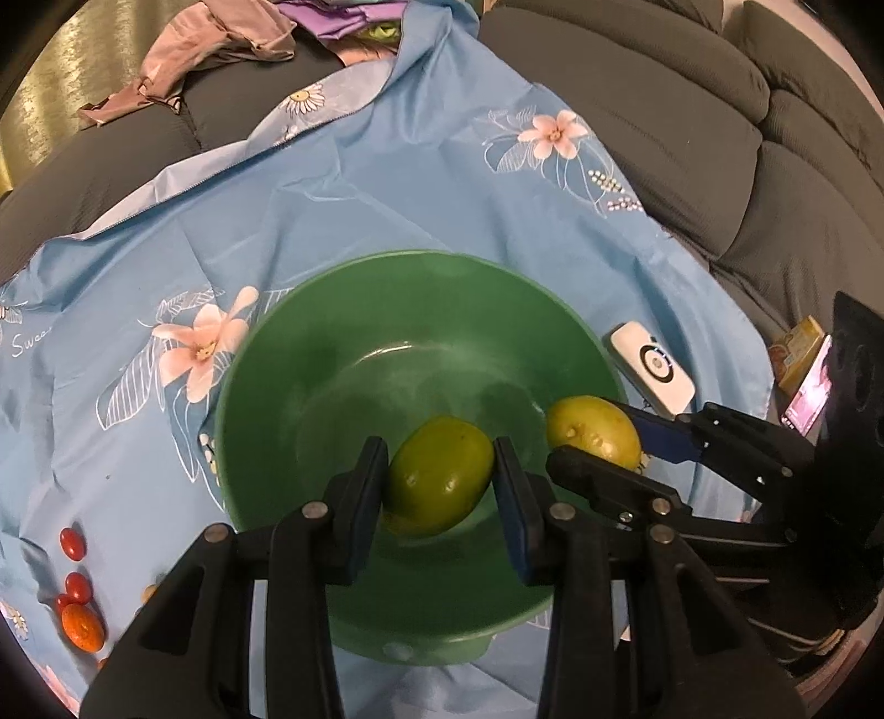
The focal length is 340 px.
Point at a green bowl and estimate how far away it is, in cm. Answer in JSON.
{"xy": [343, 354], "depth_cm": 21.8}
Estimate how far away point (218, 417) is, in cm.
13.4
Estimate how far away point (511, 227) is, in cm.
36.7
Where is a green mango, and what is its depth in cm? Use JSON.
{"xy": [437, 479], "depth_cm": 9.6}
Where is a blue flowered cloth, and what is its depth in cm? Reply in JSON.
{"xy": [387, 166], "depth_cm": 41.4}
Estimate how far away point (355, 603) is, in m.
0.112
